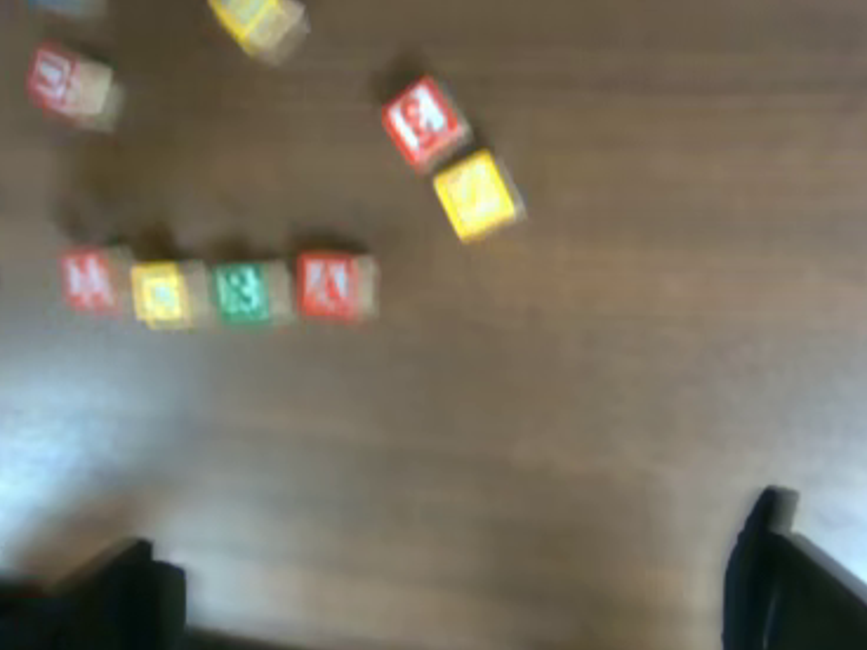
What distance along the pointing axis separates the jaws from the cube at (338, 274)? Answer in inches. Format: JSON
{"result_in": 11.3}
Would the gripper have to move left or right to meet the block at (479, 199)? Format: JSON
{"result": "right"}
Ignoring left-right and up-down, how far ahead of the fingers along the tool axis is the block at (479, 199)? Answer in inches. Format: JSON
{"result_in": 11.0}
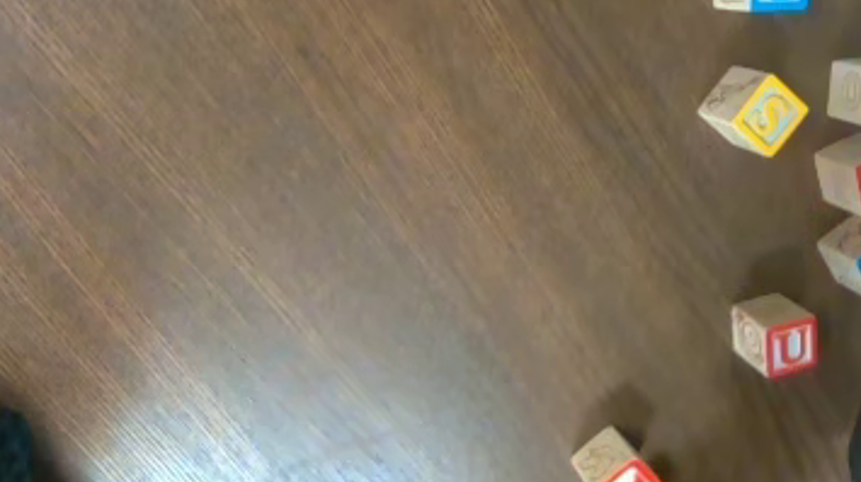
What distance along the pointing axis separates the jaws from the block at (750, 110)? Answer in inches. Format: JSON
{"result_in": 10.8}
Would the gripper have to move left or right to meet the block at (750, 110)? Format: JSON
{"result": "right"}
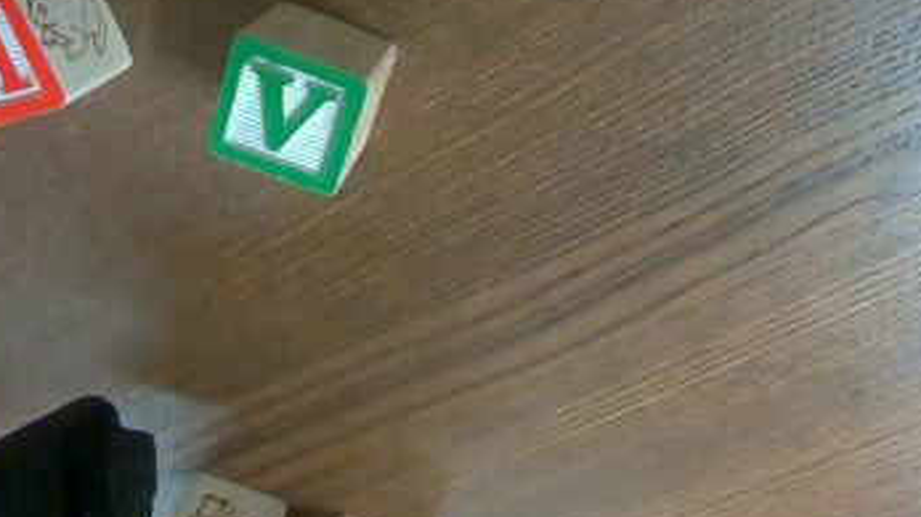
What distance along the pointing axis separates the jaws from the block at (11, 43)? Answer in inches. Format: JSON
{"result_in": 3.9}
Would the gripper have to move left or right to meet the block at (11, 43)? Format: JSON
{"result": "left"}
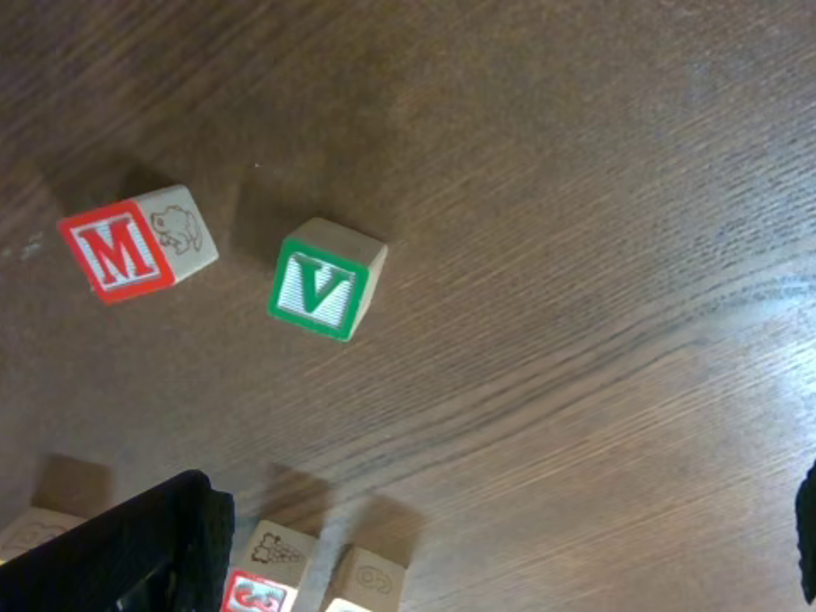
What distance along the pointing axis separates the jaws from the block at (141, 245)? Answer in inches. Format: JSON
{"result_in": 3.9}
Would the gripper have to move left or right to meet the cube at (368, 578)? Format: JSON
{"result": "left"}
